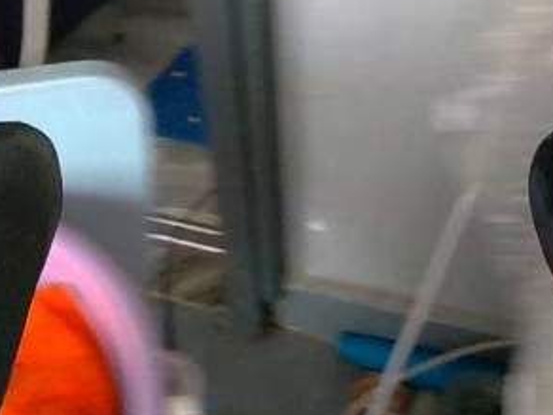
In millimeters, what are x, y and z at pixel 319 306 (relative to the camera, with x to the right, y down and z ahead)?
(54, 122, 992)

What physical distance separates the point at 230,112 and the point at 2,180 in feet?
2.50

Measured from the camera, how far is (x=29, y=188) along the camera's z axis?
92mm

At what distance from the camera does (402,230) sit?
0.90m

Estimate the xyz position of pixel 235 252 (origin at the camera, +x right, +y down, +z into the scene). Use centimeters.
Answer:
(-5.0, 5.4, 95.4)

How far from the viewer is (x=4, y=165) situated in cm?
8.5

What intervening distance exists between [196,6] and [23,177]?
707 millimetres

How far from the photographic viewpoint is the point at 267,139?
879 millimetres

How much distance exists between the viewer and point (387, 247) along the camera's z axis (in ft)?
3.02

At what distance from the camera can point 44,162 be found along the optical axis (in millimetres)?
98

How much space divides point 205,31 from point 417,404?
0.49 meters

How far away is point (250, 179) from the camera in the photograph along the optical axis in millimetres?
893

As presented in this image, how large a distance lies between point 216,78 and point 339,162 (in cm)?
17.3

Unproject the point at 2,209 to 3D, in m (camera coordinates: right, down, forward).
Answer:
(-0.030, 0.000, 0.083)

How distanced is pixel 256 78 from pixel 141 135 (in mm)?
389

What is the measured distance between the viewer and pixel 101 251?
0.49 meters

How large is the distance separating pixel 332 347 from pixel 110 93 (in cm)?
65.9

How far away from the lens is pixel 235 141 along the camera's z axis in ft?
2.81
